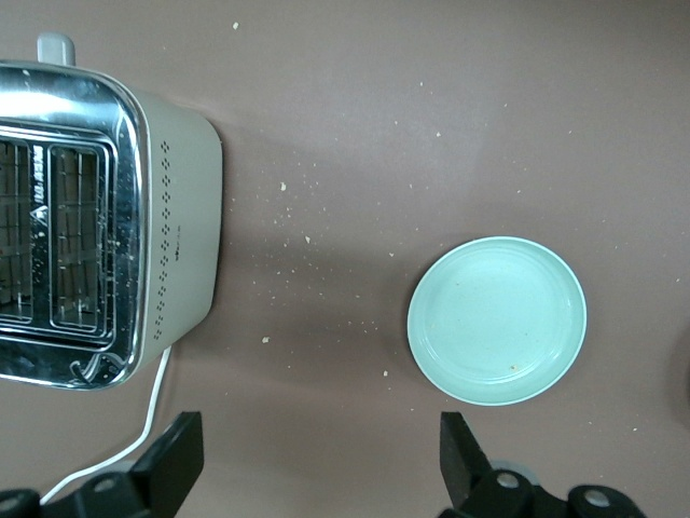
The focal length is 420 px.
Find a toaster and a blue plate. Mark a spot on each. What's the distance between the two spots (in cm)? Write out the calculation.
Toaster: at (111, 169), depth ≈ 29.7 cm
Blue plate: at (497, 318), depth ≈ 48.4 cm
Gap in the image plane ≈ 36.7 cm
Depth gap = 48.4 − 29.7 = 18.7 cm
Straight-line distance = √(gap in the image plane² + depth gap²) = √(36.7² + 18.7²) = 41.2 cm
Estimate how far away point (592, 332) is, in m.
0.486
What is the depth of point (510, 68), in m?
0.439
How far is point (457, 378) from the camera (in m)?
0.493
